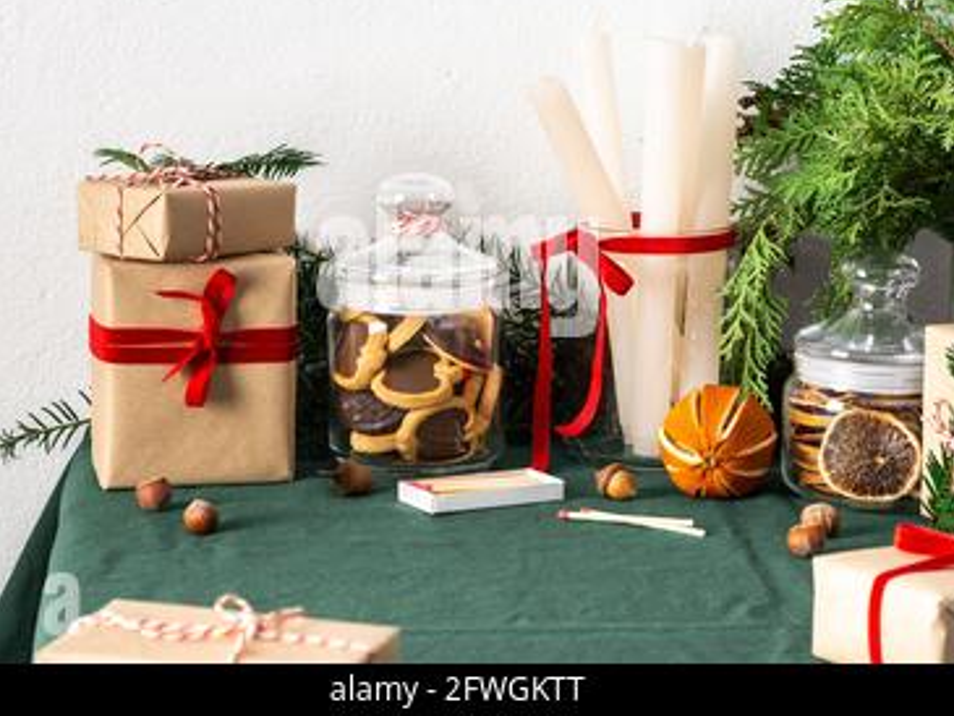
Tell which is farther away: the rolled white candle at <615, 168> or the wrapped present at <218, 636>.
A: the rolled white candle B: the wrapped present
A
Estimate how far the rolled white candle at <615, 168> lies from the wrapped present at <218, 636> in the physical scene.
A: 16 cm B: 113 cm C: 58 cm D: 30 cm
C
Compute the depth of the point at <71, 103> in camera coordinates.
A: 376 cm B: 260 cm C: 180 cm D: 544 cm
C
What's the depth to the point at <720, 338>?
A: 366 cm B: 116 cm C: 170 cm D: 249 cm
C
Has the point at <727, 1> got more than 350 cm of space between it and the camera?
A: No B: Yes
A
